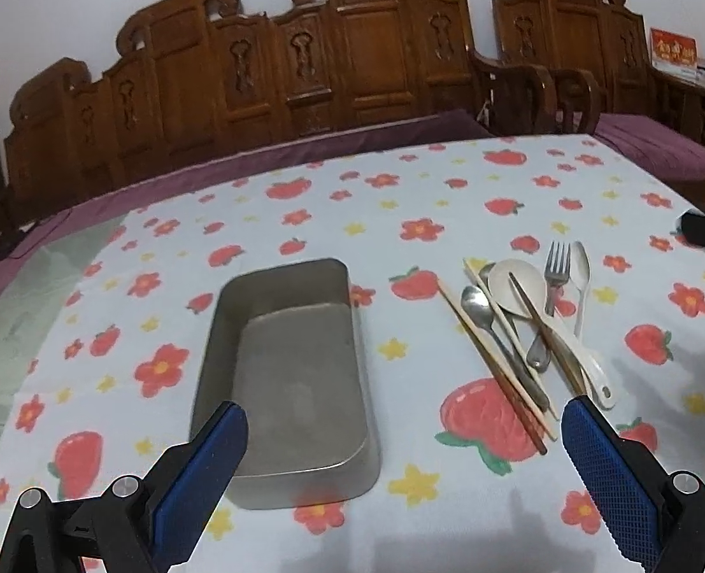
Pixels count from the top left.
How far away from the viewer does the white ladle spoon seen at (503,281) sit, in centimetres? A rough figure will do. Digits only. 35
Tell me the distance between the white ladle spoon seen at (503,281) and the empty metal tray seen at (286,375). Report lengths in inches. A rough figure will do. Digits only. 9
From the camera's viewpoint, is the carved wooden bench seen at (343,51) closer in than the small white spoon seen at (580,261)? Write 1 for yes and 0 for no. 0
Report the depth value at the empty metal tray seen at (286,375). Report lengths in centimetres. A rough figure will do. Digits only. 33
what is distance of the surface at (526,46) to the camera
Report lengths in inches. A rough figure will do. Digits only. 45
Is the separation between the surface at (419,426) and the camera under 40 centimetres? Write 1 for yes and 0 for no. 1
